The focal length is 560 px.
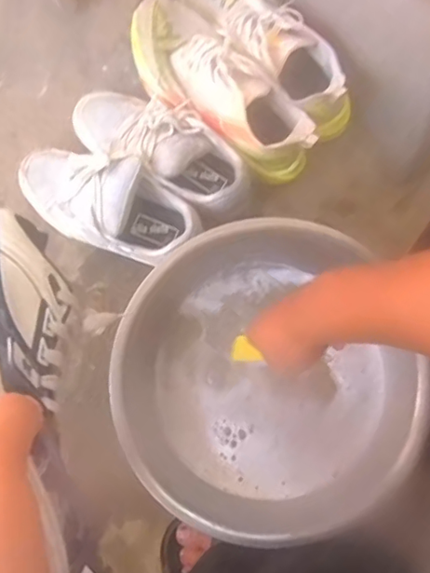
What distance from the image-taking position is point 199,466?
68.1 cm

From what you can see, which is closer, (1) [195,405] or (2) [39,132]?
(1) [195,405]

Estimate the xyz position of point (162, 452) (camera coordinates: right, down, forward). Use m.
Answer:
(-0.063, 0.198, 0.670)

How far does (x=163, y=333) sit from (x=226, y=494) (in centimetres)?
20.9

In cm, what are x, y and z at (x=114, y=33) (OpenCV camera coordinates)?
(-14.7, -37.0, 83.1)

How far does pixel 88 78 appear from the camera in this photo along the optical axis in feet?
2.689

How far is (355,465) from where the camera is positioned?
0.689m

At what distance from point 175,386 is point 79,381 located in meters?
0.134

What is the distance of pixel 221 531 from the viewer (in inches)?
24.23

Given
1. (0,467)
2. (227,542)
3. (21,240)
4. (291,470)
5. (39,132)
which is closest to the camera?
(0,467)

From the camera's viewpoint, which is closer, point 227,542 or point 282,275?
point 227,542

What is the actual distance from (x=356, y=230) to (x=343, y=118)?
0.156 m

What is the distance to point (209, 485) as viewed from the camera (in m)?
0.673

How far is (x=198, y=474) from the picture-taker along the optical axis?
0.677 metres

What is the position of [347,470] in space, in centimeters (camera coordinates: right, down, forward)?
(16.4, 22.6, 68.9)

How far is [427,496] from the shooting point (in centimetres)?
70.2

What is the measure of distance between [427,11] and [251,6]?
0.215 m

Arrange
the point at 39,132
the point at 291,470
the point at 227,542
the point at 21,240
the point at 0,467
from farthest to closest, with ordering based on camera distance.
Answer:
the point at 39,132, the point at 291,470, the point at 227,542, the point at 21,240, the point at 0,467

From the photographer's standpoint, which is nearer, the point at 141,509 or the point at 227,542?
the point at 227,542

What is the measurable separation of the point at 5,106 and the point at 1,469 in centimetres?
73.1

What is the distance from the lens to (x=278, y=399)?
0.713m

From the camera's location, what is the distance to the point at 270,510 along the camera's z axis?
0.670 metres

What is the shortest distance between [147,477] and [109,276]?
0.885 feet
